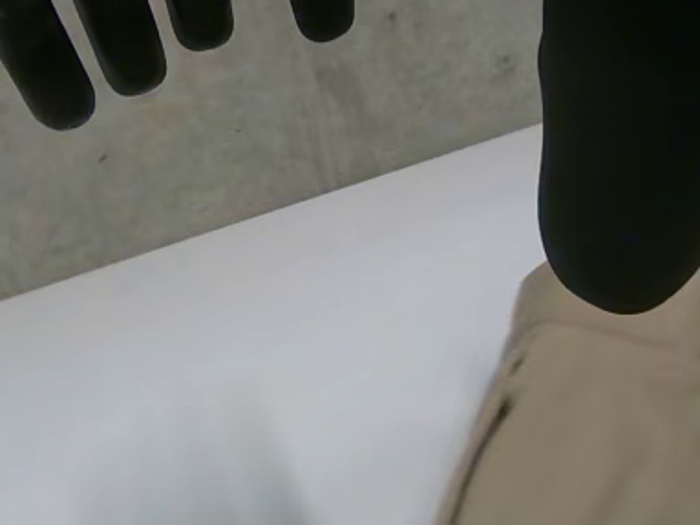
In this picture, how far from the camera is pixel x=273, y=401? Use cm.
42.3 centimetres
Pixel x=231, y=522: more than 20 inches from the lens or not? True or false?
False
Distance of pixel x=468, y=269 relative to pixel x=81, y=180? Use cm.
36.7 centimetres
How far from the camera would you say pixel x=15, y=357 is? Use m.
0.538 metres
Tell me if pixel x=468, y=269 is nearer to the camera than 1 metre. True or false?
True
